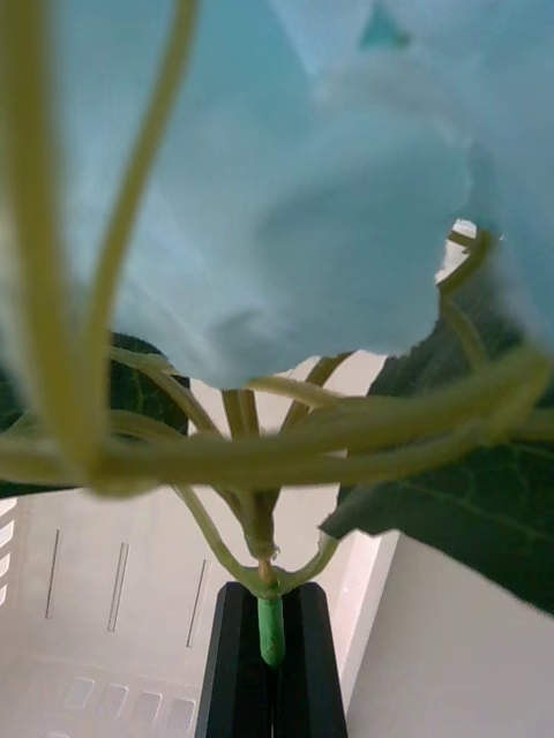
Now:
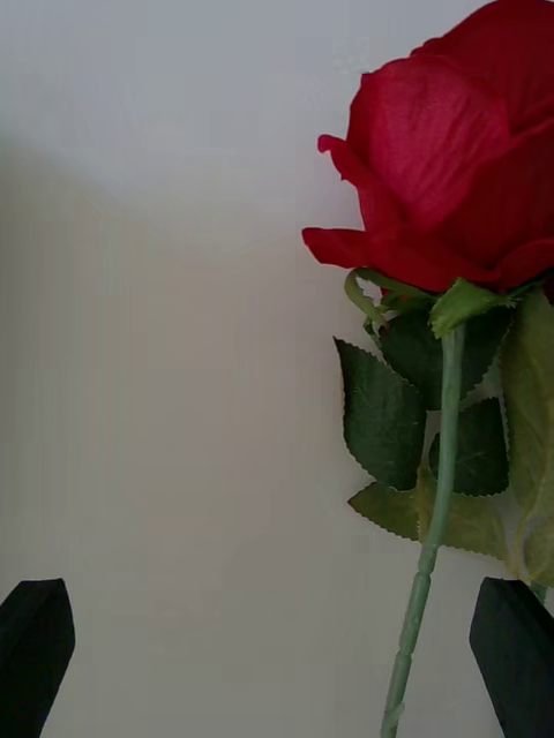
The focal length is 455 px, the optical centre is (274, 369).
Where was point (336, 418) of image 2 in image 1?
out of view
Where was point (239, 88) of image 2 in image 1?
out of view
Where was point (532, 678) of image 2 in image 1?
on the gripper
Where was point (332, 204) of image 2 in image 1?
out of view
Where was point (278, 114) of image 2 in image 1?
out of view
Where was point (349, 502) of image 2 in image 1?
out of view
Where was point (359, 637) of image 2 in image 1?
out of view
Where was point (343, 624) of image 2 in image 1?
out of view
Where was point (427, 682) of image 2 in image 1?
out of view
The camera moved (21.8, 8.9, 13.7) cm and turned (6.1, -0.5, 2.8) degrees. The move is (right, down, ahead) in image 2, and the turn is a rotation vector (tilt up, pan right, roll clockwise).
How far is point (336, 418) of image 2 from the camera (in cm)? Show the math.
Same point in image 1: out of view, so can't triangulate
Estimated depth ≈ 17.3 cm
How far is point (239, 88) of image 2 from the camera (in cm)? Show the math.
Same point in image 1: out of view, so can't triangulate
Estimated depth ≈ 16.5 cm
